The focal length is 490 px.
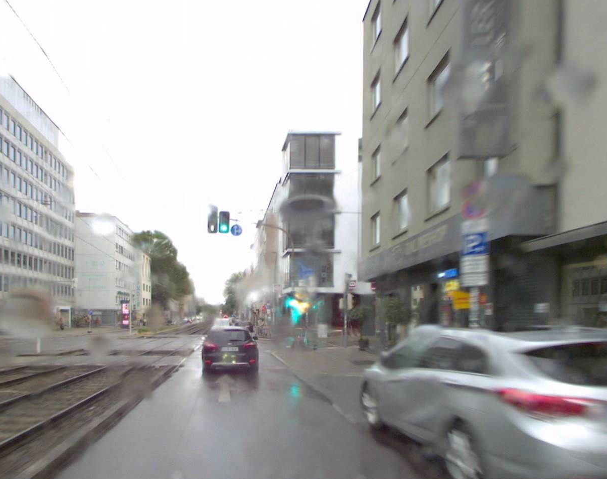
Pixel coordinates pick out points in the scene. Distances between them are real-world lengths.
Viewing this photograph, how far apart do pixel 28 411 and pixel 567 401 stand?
8712 mm

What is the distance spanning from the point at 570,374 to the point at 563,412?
29cm

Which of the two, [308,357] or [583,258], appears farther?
[308,357]

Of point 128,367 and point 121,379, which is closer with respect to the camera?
point 121,379

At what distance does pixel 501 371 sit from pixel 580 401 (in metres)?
0.61

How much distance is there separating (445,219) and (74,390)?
11.3 meters

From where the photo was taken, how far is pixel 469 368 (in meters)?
4.64

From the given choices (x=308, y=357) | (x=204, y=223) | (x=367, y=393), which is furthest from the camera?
(x=204, y=223)

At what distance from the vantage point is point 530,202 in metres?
11.3

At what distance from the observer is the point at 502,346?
439cm

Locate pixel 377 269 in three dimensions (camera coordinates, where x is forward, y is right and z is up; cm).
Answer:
(2232, 306, -139)

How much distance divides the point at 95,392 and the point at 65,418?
11.1 feet

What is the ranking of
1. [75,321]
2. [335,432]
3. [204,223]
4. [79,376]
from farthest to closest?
[75,321], [204,223], [79,376], [335,432]

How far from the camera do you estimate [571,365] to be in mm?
3848

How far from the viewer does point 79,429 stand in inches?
229

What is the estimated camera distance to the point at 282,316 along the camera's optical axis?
54012mm

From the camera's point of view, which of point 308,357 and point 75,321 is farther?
point 75,321

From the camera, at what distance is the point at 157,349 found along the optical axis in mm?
26777

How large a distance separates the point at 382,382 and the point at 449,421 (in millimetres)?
1863

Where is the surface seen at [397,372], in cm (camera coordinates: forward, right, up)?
(625, 115, -168)

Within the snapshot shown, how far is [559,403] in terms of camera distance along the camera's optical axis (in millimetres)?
3735

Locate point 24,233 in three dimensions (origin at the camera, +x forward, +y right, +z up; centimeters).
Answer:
(6218, -3797, 102)

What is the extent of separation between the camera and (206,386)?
1137cm
